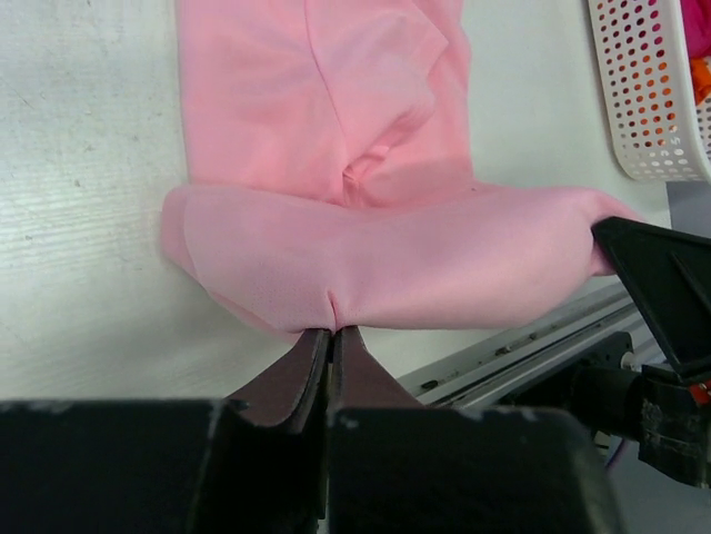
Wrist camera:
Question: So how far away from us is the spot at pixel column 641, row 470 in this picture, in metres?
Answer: From where the picture was taken, the spot at pixel column 641, row 470 is about 0.505 m away.

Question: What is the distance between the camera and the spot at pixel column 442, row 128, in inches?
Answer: The spot at pixel column 442, row 128 sits 13.9 in from the camera.

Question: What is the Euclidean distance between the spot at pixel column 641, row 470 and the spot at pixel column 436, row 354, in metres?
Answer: The estimated distance from the spot at pixel column 436, row 354 to the spot at pixel column 641, row 470 is 0.351 m.

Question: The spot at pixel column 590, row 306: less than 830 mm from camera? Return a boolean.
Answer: true

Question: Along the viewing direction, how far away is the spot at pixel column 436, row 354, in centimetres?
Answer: Looking through the camera, the spot at pixel column 436, row 354 is about 35.5 cm away.

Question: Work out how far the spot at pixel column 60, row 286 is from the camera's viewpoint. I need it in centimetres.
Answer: In camera coordinates, the spot at pixel column 60, row 286 has a depth of 22.7 cm.

